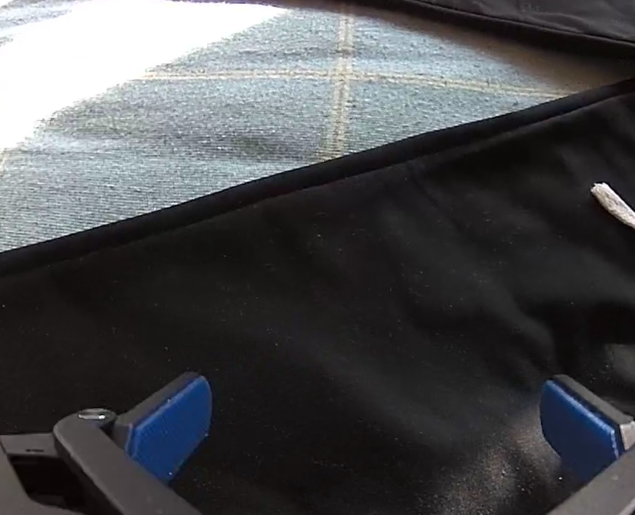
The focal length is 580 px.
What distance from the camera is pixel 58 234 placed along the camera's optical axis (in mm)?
221

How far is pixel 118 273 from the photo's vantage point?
0.672ft

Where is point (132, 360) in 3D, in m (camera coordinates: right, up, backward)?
(-0.064, -0.035, -0.188)

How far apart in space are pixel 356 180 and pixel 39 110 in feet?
0.552

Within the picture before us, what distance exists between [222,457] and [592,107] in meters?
0.221

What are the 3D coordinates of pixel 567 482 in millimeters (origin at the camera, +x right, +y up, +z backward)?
(79, -74, -163)

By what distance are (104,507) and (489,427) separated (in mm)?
135

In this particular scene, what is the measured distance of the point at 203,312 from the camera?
0.197 m

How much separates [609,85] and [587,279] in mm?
117

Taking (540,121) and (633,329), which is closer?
(633,329)

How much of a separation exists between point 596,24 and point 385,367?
0.238 meters

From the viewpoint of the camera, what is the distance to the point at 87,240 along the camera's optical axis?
0.687ft

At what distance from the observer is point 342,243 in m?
0.213

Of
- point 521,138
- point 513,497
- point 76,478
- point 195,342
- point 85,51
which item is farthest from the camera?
point 85,51

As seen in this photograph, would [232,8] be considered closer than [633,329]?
No

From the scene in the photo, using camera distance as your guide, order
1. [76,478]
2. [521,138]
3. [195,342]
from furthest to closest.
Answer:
[521,138] > [195,342] > [76,478]

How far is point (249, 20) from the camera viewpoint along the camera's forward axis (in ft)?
0.971

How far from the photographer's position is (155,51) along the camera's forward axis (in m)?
0.284

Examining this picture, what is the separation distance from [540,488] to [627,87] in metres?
0.208

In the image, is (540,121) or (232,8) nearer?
(540,121)

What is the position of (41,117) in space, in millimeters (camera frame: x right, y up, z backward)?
(-140, 69, -259)

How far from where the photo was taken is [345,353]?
190mm

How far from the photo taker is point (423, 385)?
18.4 cm
